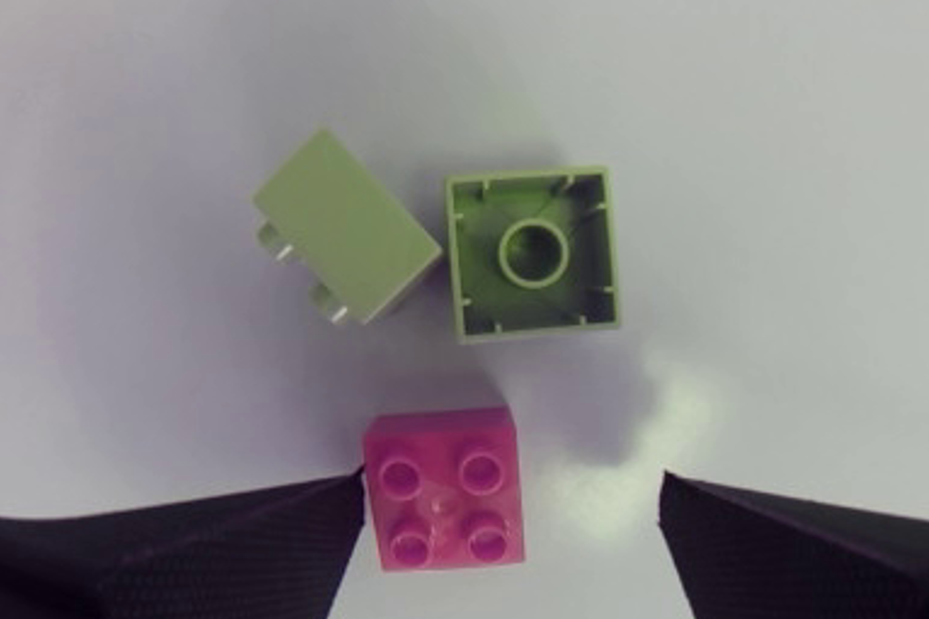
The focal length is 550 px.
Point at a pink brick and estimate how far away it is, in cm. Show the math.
Location: (440, 457)
Edges: (369, 495), (516, 485)
Apparent span = sqrt((516 - 369)^2 + (495 - 485)^2) = 147 px
Real span ≈ 3.0 cm
Depth = focal length * real span / apparent span = 550 * 3.0 / 147 = 11.2 cm
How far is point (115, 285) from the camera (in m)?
0.115
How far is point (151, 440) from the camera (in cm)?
12.1
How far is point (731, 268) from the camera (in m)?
0.128
